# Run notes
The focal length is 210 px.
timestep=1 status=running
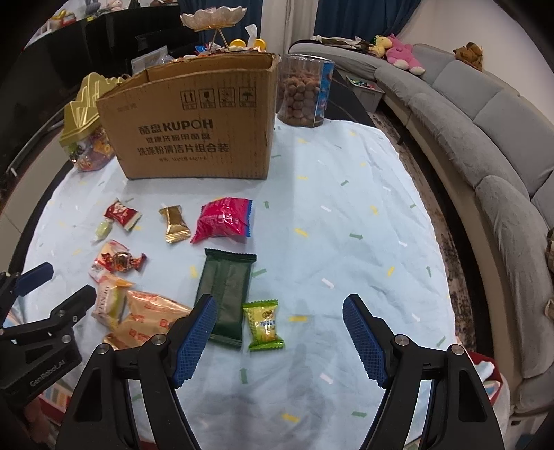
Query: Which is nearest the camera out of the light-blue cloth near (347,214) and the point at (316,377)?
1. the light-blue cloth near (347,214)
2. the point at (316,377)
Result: 2
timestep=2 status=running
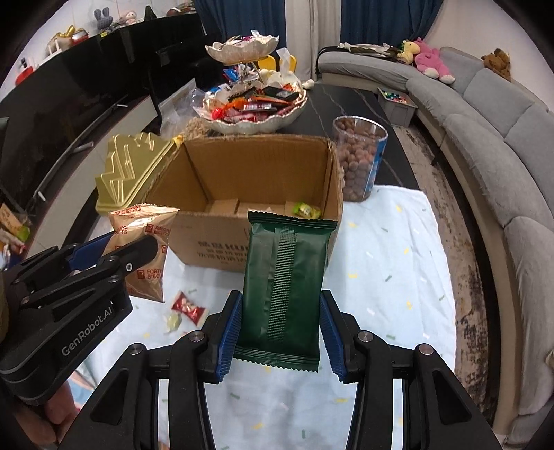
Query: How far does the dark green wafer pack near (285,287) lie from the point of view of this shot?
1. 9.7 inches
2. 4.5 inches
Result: 2
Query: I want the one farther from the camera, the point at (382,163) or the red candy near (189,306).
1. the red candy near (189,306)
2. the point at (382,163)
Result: 2
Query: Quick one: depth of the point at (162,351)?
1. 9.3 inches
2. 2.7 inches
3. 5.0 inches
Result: 2
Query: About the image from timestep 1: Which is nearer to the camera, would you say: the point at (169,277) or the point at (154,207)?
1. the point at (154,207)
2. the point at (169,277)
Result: 2
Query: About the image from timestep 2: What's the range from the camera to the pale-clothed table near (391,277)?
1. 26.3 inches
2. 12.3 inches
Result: 2
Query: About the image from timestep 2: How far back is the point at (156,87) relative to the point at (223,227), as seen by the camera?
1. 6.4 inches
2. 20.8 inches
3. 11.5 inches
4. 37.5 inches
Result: 4
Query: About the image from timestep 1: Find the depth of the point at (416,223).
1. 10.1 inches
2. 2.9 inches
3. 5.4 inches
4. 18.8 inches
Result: 1
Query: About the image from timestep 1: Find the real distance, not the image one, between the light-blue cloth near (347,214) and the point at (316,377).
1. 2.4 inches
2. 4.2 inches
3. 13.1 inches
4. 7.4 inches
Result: 4
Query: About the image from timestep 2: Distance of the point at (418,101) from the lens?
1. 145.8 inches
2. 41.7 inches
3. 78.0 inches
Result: 2
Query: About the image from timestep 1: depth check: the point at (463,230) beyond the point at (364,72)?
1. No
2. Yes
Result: 1
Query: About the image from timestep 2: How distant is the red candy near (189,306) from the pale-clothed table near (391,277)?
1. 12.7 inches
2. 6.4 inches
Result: 1
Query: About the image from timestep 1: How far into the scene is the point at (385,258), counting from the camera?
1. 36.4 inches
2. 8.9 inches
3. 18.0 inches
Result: 2
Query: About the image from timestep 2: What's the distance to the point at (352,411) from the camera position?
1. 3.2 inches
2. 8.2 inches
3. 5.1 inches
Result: 2
